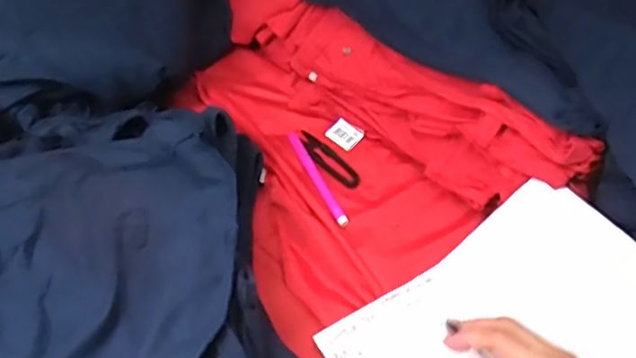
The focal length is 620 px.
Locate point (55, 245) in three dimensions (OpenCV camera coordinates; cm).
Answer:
(-21.1, 5.3, 50.2)

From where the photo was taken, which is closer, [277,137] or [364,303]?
[364,303]

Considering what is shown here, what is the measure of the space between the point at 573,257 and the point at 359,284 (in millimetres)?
177

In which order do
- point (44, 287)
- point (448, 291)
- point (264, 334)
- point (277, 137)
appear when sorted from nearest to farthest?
point (264, 334) → point (44, 287) → point (448, 291) → point (277, 137)

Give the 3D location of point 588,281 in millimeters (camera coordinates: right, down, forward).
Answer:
(218, 83, 502)

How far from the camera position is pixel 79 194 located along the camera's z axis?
52.1 centimetres

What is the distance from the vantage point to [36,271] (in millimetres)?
492

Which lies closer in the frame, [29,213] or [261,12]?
[29,213]

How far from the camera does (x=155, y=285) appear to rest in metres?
0.459

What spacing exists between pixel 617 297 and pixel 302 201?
27.6cm

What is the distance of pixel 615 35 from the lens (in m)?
0.526

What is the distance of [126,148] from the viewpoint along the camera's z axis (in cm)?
53.7

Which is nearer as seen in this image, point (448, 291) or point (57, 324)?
point (57, 324)

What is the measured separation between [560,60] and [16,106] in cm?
49.5

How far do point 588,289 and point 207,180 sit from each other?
0.317 m

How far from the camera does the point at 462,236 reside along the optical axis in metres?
0.555

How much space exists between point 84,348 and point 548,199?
38.8 centimetres

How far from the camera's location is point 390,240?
55.8 centimetres

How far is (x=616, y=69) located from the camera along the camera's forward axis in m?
0.510

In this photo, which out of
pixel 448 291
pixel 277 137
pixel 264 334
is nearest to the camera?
pixel 264 334

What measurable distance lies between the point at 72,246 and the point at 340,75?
0.331m

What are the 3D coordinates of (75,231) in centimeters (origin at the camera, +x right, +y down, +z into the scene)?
(-19.7, 4.3, 50.6)

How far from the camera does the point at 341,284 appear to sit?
0.533 meters
